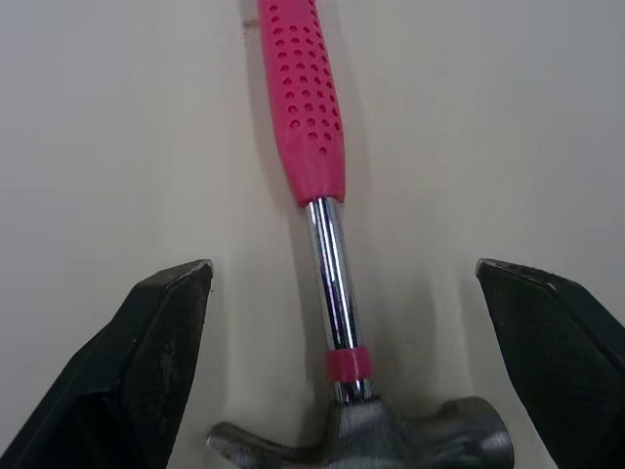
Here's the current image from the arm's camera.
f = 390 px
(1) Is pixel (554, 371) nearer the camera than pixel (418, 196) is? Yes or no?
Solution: yes
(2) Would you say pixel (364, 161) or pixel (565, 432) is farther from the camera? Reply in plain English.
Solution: Measured from the camera, the farther of pixel (364, 161) and pixel (565, 432) is pixel (364, 161).
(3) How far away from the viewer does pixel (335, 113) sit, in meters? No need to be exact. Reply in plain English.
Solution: Seen from the camera, pixel (335, 113) lies at a depth of 0.12m.
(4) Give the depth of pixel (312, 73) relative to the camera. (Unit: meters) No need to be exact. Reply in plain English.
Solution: The photo places pixel (312, 73) at a depth of 0.12m.
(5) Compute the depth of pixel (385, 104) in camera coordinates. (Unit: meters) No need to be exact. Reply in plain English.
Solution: The z-distance from the camera to pixel (385, 104) is 0.13m.
